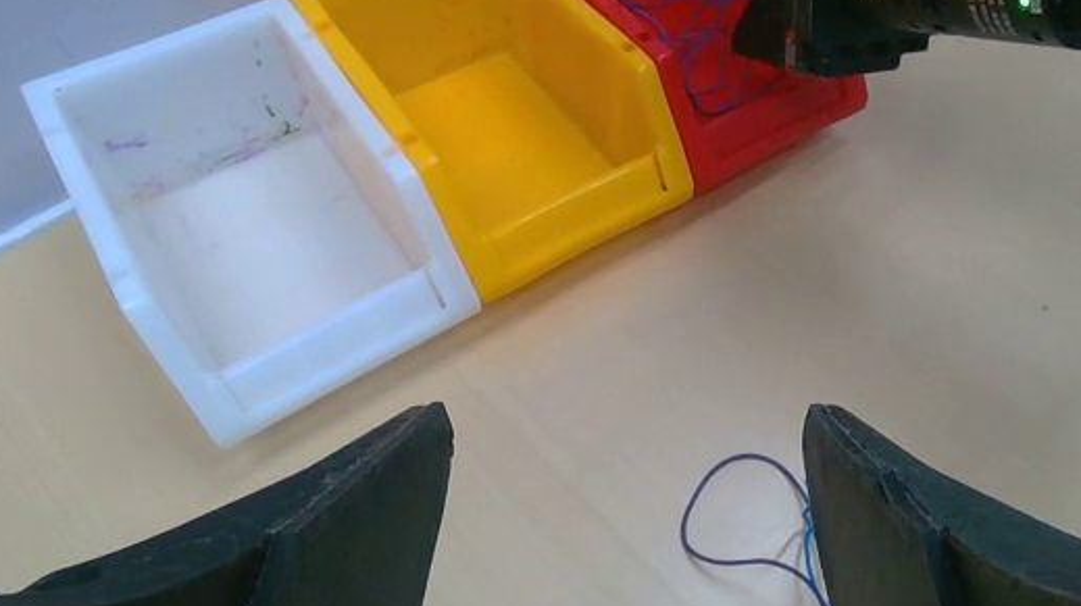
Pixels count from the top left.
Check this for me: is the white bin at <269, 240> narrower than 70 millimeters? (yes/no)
No.

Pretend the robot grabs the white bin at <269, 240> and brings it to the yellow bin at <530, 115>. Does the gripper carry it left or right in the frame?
right

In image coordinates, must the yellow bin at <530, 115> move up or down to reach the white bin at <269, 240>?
down

